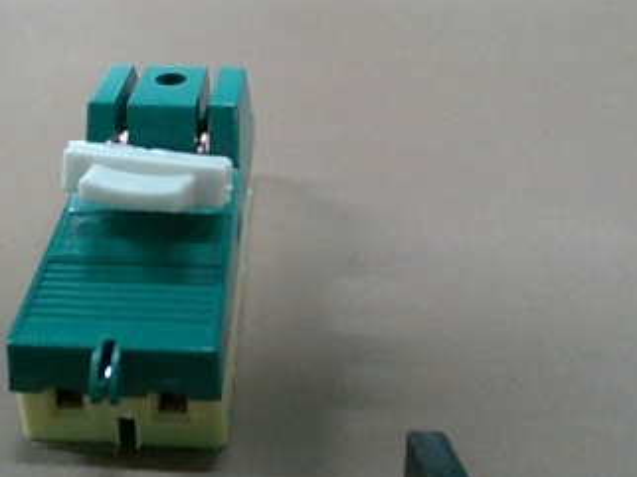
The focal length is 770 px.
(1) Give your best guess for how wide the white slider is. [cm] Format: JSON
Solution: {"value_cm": 1.5}
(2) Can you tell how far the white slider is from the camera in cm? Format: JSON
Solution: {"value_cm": 17.1}
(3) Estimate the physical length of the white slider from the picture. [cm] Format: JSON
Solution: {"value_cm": 3.8}
